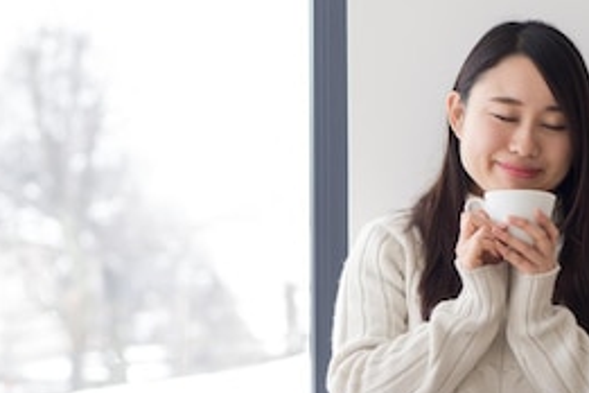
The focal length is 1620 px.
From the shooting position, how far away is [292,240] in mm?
2528

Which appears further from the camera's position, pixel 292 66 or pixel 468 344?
pixel 292 66

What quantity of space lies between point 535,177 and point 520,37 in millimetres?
190

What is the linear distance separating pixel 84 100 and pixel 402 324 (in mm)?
703

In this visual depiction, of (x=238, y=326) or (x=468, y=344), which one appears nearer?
(x=468, y=344)

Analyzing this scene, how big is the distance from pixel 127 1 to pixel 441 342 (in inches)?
33.3

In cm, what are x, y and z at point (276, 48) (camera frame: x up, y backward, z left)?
(23, -253, 3)

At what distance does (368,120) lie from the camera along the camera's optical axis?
2.35 metres

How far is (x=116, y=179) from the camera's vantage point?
8.40 feet

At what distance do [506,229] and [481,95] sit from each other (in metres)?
0.23

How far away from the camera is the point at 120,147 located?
256cm

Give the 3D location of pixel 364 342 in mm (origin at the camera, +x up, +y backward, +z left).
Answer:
(-192, -2134, -92)

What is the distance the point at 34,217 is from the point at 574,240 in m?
0.89

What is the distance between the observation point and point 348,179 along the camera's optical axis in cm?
238

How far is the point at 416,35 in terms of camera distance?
2.35 meters

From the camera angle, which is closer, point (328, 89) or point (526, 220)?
point (526, 220)

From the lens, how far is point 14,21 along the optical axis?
260cm

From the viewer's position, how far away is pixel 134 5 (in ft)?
8.45

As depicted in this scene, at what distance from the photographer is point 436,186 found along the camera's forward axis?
224 cm

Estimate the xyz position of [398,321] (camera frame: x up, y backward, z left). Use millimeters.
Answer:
(-168, -2168, -139)

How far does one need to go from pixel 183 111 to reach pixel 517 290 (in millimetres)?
731
